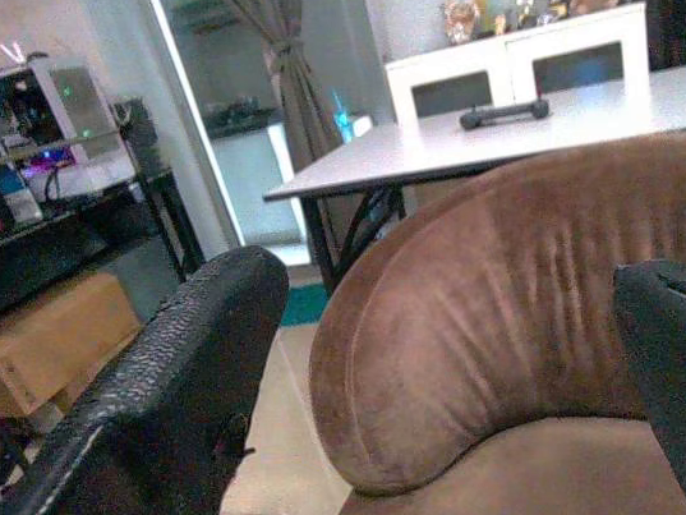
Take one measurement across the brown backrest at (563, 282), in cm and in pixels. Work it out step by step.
True size ~ 39.1 cm
Opposite edges: (526, 160), (604, 416)
Apparent size = sqrt((604 - 526)**2 + (416 - 160)**2) = 268 px
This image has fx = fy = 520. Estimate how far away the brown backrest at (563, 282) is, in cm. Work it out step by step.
Distance from the camera = focal length * true size / apparent size = 520 * 39.1 / 268 = 75.9 cm
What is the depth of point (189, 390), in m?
0.064
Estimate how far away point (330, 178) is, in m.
1.035
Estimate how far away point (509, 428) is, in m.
0.771
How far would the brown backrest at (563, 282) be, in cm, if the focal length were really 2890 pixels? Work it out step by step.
Distance from the camera = focal length * true size / apparent size = 2890 * 39.1 / 268 = 421.6 cm
